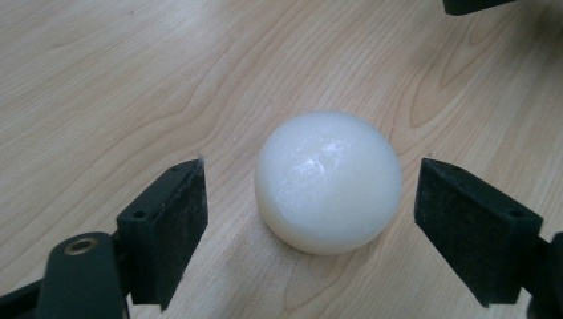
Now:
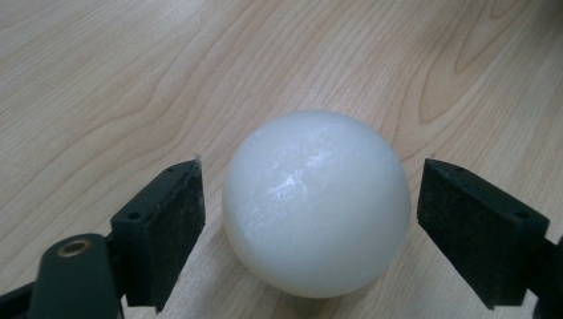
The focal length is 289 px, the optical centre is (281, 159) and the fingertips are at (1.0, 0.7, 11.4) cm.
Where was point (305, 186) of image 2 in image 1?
[321, 165]
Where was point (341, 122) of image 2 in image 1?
[349, 119]
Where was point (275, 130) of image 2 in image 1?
[297, 124]
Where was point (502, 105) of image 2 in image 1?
[478, 114]
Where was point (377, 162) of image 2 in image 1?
[376, 149]
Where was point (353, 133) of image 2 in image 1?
[358, 127]
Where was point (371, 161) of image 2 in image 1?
[371, 148]
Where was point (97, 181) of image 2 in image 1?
[145, 167]
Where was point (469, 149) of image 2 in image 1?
[451, 148]
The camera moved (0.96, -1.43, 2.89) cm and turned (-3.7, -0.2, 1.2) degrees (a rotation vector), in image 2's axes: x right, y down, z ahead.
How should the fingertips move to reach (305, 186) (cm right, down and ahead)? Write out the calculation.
Match in image 1: (321, 165)
Lens distortion: small
Corrected for the turn = (321, 165) rotated by (3.7, 0.2, -1.2) degrees = (322, 145)
Shift in y = 145 - 186 = -41 px
Pixels from centre = 145 - 159 = -14 px
Depth = (focal length × move down - pixels from centre × move ahead) / shift = (289 × (-1.43) - (-14) × 2.89) / (-41) = (-413.27 - (-40.46)) / (-41) = -372.81 / (-41) = 9.1 cm
Right of the camera = (x - centre x) × depth / focal length = (305 - 281) × 9.1 / 289 = 0.8 cm
Down from the camera = (y - centre y) × depth / focal length = (186 - 159) × 9.1 / 289 = 0.9 cm
From the fingertips = (right, down, depth) - fingertips = (0.8, 0.9, 9.1) - (1.0, 0.7, 11.4) = (-0.2, 0.2, -2.3) cm
Between the fingers? yes
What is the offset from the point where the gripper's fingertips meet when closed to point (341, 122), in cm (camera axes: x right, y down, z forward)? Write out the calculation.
Match in image 1: (349, 119)
Lens distortion: small
Corrected for the turn = (349, 119) rotated by (3.7, 0.2, -1.2) degrees = (350, 98)
Shift in y = 98 - 122 = -24 px
Pixels from centre = 98 - 159 = -61 px
Depth = (focal length × move down - pixels from centre × move ahead) / shift = (289 × (-1.43) - (-61) × 2.89) / (-24) = (-413.27 - (-176.29)) / (-24) = -236.98 / (-24) = 9.9 cm
Right of the camera = (x - centre x) × depth / focal length = (341 - 281) × 9.9 / 289 = 2.1 cm
Down from the camera = (y - centre y) × depth / focal length = (122 - 159) × 9.9 / 289 = -1.3 cm
From the fingertips = (right, down, depth) - fingertips = (2.1, -1.3, 9.9) - (1.0, 0.7, 11.4) = (1.1, -2.0, -1.5) cm
Between the fingers? no
